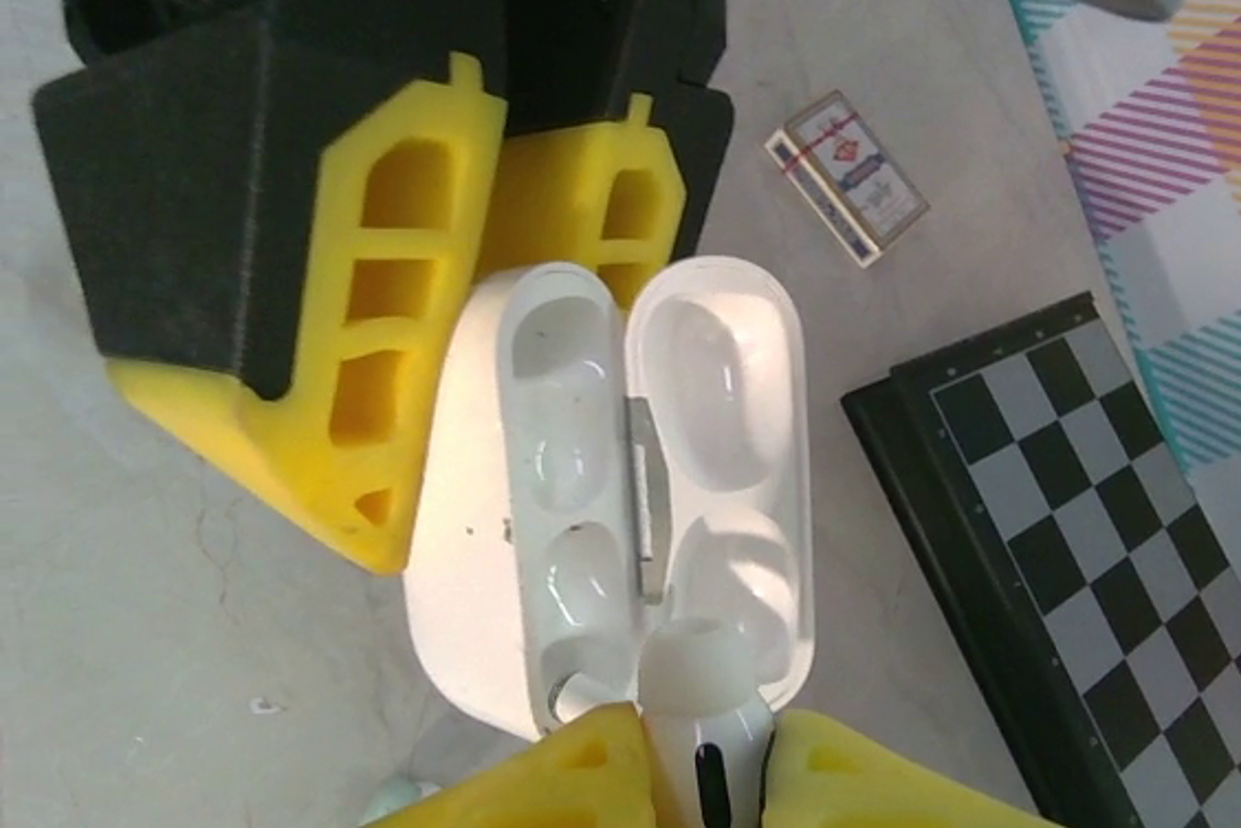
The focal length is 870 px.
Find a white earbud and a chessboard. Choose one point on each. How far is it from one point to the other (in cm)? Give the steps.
White earbud: pixel (707, 716), depth ≈ 8.3 cm
Chessboard: pixel (1160, 734), depth ≈ 42.1 cm
Gap in the image plane ≈ 25.7 cm
Depth gap = 42.1 − 8.3 = 33.8 cm
Distance = √(gap in the image plane² + depth gap²) = √(25.7² + 33.8²) = 42.5 cm
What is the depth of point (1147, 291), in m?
0.608
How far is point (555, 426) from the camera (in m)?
0.104
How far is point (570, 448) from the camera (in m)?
0.105
